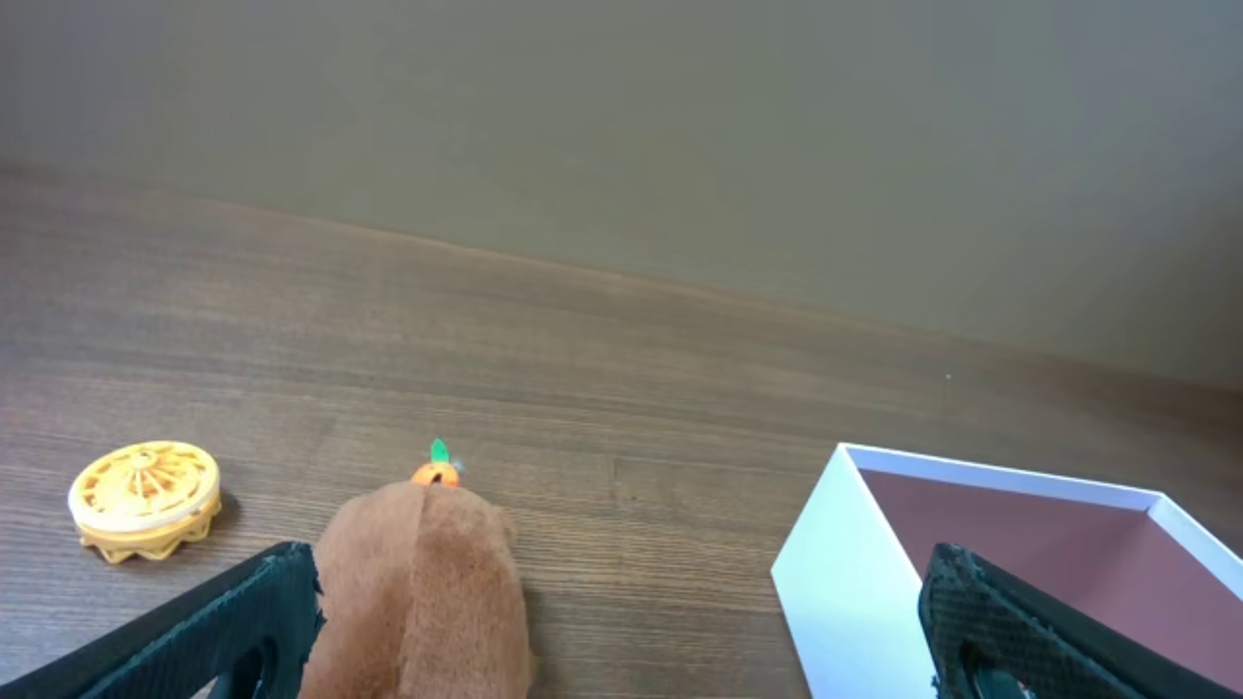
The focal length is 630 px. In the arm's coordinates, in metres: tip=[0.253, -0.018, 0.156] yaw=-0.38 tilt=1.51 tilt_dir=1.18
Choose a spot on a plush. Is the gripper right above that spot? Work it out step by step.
Plush: at (424, 637)
Going straight down, the gripper lands: below the image
Error right in the image ≈ -0.035 m
Error up in the image ≈ 0.050 m
Image right, in the arm's axes = (cos(yaw), sin(yaw)) = (cos(-0.38), sin(-0.38)) = (0.929, -0.371)
Image up, in the arm's axes = (-sin(yaw), cos(yaw)) = (0.371, 0.929)
Move = error right × image right + error up × image up = -0.035 × (0.929, -0.371) + 0.050 × (0.371, 0.929) = (-0.014, 0.059) m
Target = tip + move = (0.253, -0.018) + (-0.014, 0.059) = (0.239, 0.041) m
Distance to move = √((-0.014)² + 0.059²) = 0.061 m
Lined up (within 0.02 m)? 0.061 ≥ 0.02, so no
